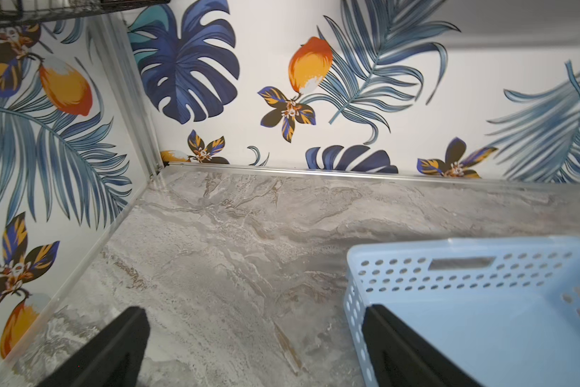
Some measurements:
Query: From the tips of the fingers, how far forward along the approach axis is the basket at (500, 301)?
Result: Estimated 13.0 cm.
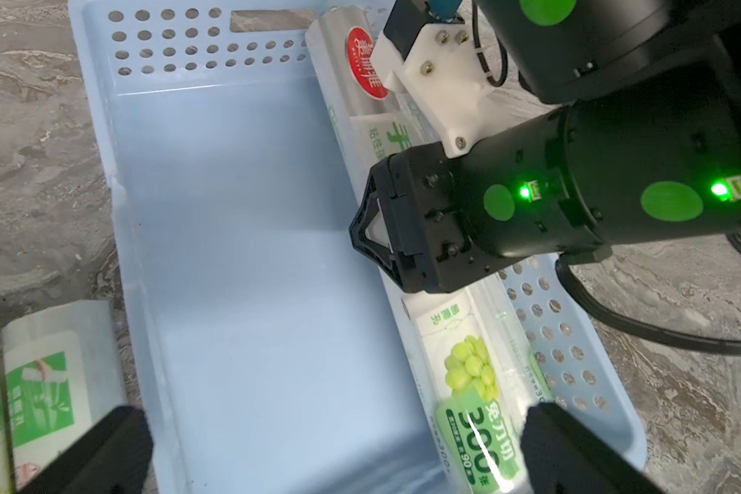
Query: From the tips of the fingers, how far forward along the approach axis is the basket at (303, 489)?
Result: Estimated 8.4 cm.
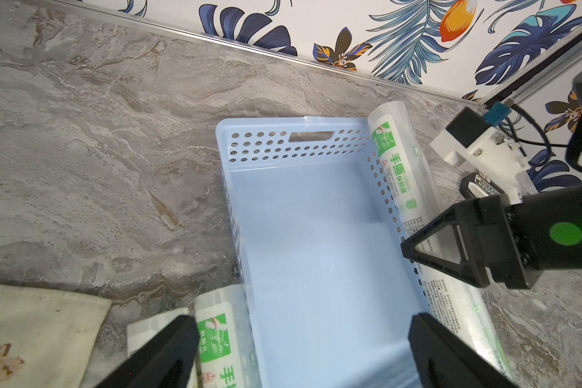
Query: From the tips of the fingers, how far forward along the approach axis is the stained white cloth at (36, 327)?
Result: Estimated 6.4 cm.
